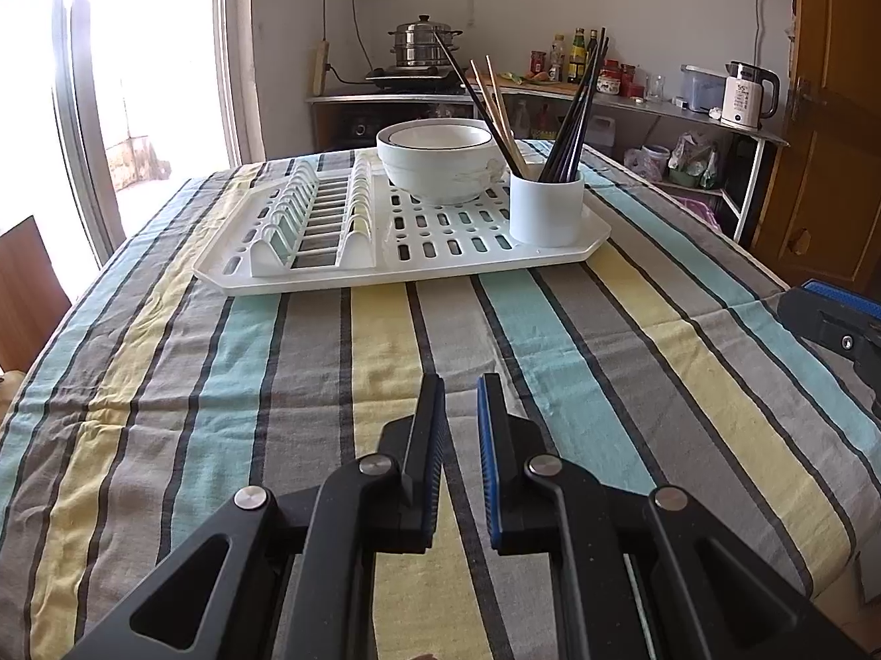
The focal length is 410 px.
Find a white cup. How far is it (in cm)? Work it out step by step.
Position in the image: (544, 210)
Endpoints: (510, 210), (582, 213)
Span in pixels = √((582 − 510)² + (213 − 210)²) = 72 px
Physical span ≈ 6.6 cm
Depth = focal length × physical span ÷ span in pixels = 410 × 6.6 ÷ 72 = 37.6 cm
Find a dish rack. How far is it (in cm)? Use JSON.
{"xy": [335, 228], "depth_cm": 40.3}
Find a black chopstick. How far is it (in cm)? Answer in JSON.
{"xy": [511, 165], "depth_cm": 35.8}
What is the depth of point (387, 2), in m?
1.60
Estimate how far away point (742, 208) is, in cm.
125.2
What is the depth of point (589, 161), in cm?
63.7
